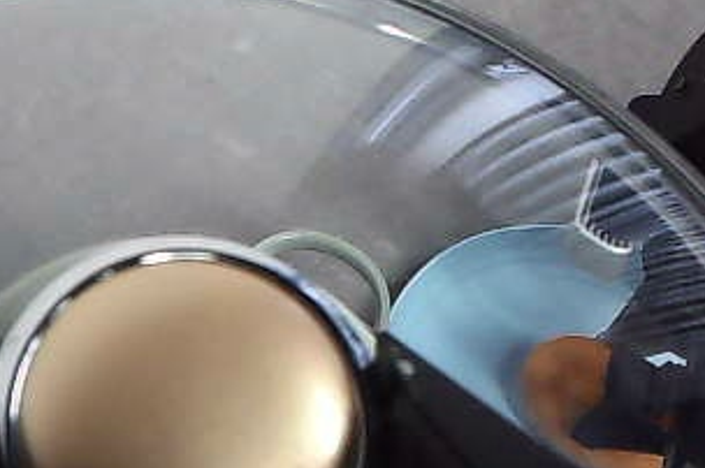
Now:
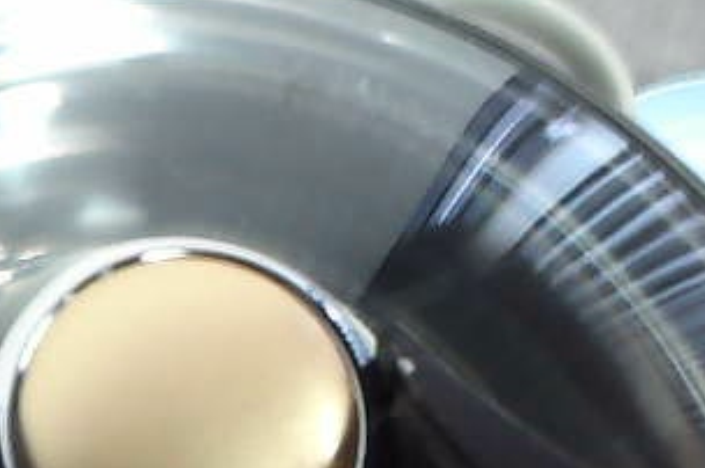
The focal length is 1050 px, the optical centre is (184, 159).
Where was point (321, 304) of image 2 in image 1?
moved
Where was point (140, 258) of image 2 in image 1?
moved
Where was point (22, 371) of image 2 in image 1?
moved
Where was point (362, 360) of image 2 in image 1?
on the gripper
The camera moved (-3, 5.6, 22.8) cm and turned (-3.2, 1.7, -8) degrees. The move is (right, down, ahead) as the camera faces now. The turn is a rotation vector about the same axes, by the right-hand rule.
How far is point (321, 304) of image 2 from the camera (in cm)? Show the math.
In image 1: it moved, so can't triangulate
Estimated depth: about 12.0 cm
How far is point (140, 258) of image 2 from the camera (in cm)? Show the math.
In image 1: it moved, so can't triangulate
Estimated depth: about 12.2 cm
